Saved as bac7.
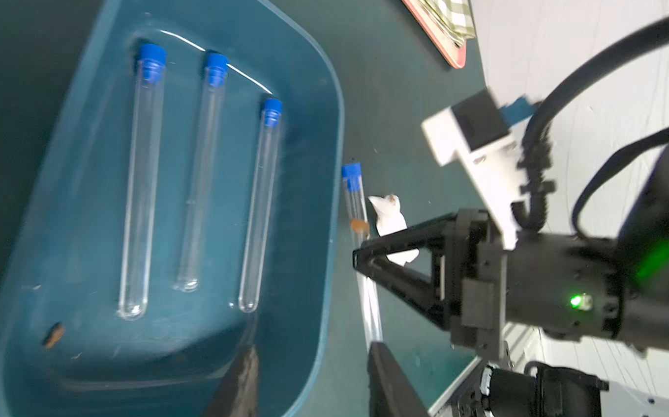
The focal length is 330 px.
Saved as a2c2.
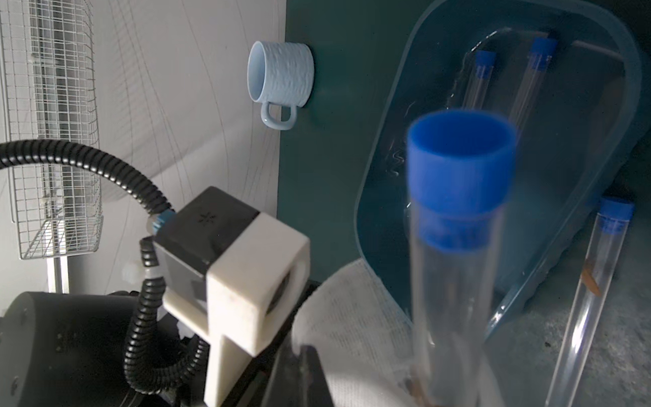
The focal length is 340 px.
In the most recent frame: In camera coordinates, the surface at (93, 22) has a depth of 49.1 centimetres.
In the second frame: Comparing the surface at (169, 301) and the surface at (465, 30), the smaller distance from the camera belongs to the surface at (169, 301).
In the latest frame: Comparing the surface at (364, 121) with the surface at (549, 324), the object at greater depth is the surface at (364, 121).
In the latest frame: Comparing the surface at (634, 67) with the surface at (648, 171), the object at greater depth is the surface at (648, 171).
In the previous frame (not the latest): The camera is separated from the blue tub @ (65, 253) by 16.8 centimetres.
